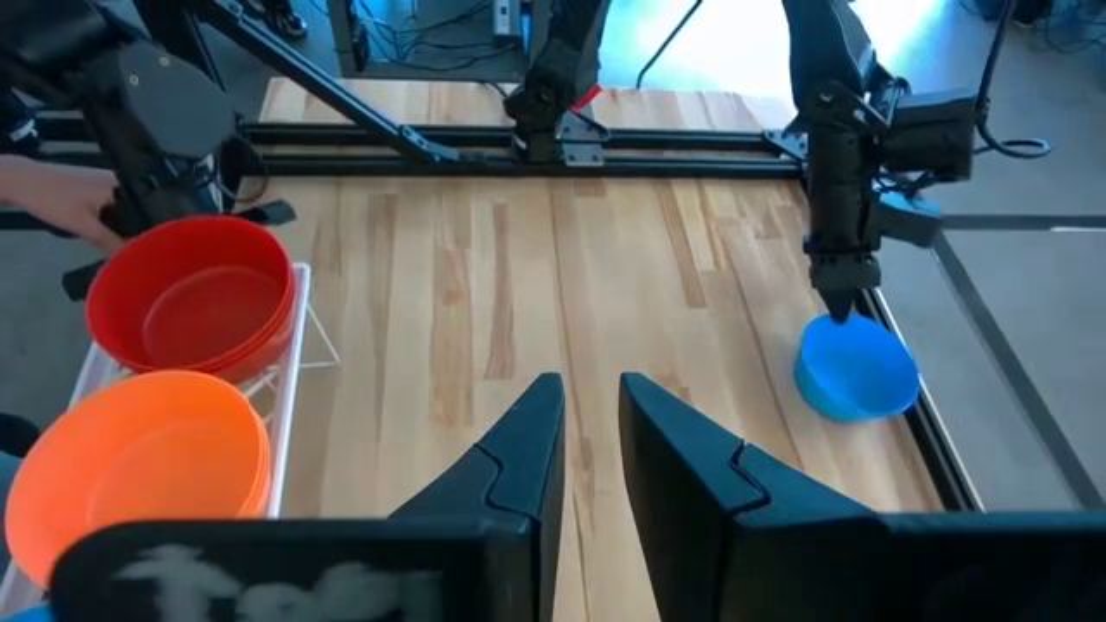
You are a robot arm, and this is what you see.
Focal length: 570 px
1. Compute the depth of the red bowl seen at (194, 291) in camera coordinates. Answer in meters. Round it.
0.41 m
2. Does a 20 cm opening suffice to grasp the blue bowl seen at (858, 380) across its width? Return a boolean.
true
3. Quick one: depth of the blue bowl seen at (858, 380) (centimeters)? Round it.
60 cm
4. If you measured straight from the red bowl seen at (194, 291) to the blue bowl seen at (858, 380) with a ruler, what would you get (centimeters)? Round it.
62 cm
